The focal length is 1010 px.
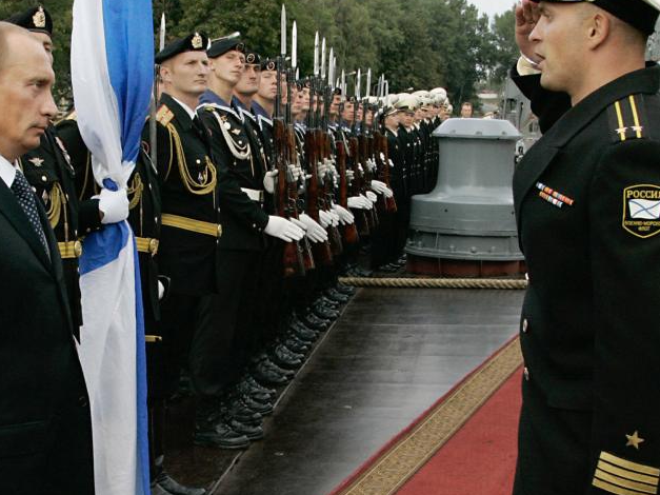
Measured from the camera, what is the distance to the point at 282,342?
706 centimetres

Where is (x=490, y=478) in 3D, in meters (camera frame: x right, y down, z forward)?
(0.70, 1.02, 4.44)

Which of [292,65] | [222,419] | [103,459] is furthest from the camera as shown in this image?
[292,65]

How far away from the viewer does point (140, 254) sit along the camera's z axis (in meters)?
4.10

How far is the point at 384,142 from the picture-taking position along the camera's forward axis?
1095 cm

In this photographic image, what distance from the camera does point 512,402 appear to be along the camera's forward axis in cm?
573

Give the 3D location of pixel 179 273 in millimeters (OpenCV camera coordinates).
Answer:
(-700, 119, 4719)

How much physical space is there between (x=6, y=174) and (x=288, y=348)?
478 centimetres

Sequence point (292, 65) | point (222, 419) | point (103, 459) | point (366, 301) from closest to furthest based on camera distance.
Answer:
point (103, 459)
point (222, 419)
point (292, 65)
point (366, 301)

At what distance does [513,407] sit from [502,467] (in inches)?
42.4

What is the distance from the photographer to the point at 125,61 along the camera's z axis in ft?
10.9

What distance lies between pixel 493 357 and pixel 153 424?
10.4ft

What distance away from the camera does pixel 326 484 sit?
4.40 metres

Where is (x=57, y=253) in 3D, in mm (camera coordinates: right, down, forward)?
(-654, 13, 2441)

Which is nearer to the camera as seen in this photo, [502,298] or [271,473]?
[271,473]

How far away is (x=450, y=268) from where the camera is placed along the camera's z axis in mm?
10691

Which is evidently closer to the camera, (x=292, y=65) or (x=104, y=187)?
(x=104, y=187)

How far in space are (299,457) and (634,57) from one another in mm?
3174

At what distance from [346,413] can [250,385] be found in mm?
653

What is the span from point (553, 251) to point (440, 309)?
273 inches

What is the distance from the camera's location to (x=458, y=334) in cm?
780

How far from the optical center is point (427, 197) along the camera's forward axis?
1087 cm

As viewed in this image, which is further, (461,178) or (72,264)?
(461,178)
